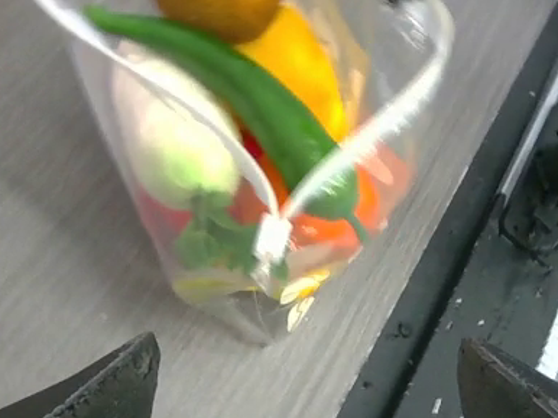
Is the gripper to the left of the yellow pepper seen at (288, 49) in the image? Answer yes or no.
no
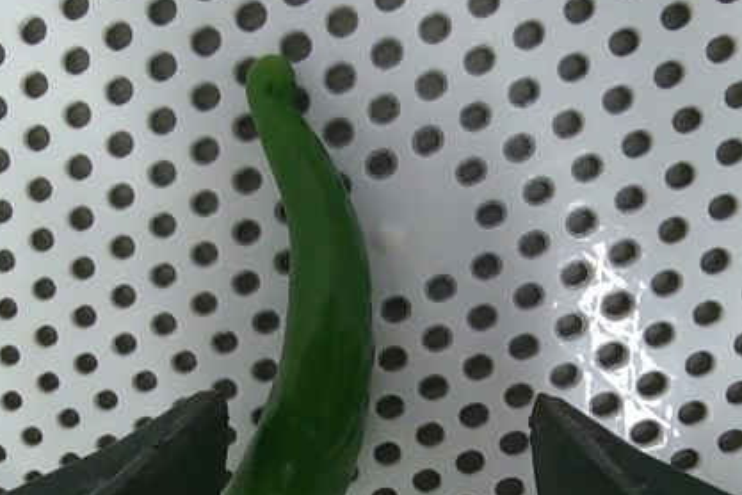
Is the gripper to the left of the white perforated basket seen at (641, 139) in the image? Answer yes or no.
yes
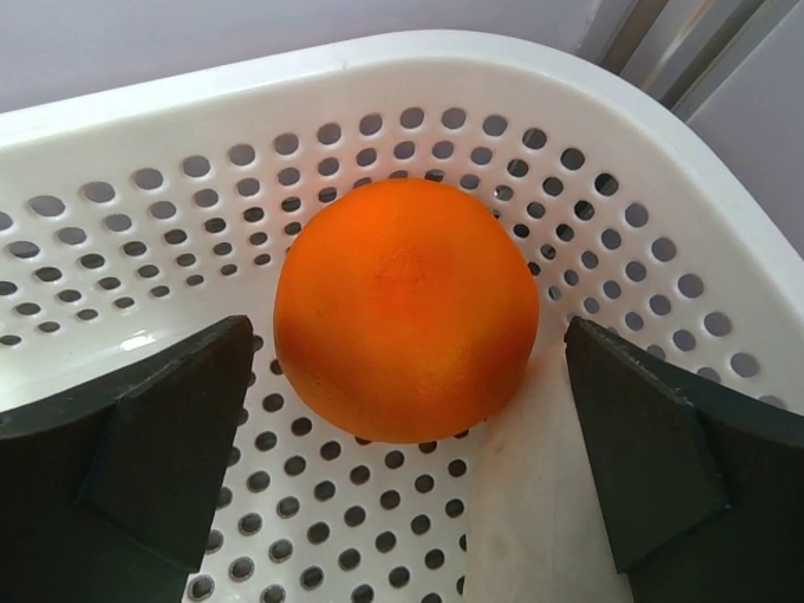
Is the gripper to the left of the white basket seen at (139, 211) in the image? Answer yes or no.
no
